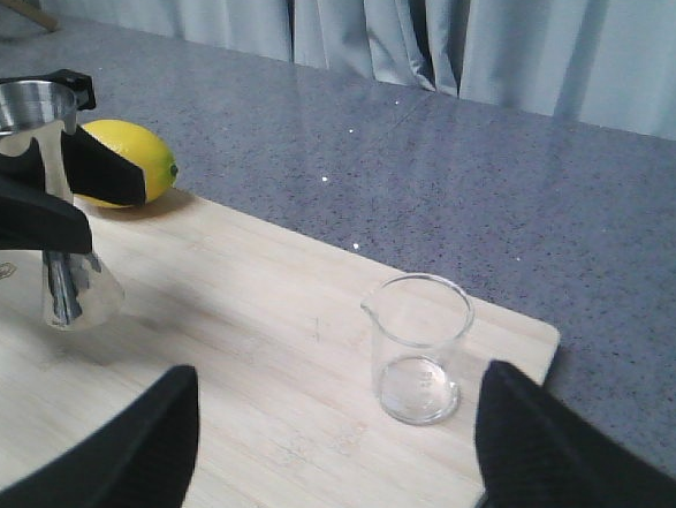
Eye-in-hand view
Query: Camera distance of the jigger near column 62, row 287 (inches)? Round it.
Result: 11 in
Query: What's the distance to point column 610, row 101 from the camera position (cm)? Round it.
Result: 58 cm
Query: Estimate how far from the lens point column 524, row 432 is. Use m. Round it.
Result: 0.09 m
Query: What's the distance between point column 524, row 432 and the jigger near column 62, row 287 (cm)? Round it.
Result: 26 cm
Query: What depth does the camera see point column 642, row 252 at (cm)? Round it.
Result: 42 cm
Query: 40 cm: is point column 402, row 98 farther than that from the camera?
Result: yes
